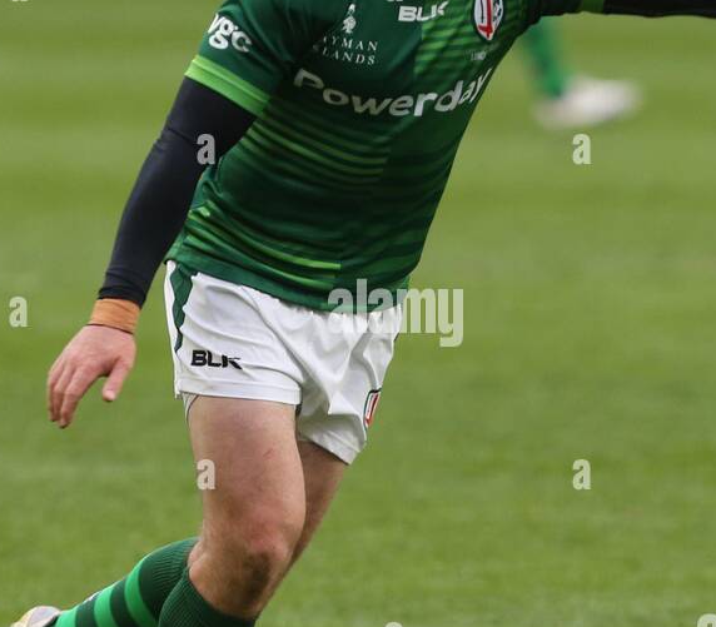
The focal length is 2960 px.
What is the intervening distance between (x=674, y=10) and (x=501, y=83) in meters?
13.8

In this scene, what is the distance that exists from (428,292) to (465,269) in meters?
0.38

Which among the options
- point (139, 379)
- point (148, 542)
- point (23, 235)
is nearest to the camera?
point (148, 542)

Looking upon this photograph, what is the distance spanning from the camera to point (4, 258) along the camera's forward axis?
490 inches

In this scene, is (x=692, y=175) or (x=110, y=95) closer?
(x=692, y=175)

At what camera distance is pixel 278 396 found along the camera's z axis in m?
5.29

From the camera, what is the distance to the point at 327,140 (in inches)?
209

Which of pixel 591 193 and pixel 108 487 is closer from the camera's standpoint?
pixel 108 487

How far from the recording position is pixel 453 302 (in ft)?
38.1

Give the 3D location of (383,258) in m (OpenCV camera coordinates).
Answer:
(0.05, -0.10, 5.44)

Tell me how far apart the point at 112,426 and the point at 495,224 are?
412 cm

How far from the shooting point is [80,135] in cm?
1612

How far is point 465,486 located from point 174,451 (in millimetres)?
997

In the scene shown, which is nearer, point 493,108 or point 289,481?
point 289,481

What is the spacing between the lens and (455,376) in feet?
34.2

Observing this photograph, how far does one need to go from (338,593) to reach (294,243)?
233cm

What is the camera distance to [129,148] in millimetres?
15584

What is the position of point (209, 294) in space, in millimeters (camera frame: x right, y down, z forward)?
(-268, -34, 5349)

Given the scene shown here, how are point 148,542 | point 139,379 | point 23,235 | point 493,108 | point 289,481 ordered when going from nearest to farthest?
point 289,481
point 148,542
point 139,379
point 23,235
point 493,108

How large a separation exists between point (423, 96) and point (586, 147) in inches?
406

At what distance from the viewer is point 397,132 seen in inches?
209

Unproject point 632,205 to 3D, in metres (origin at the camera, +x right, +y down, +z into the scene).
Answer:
(1.29, -0.51, 13.91)

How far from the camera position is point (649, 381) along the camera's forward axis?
1023cm
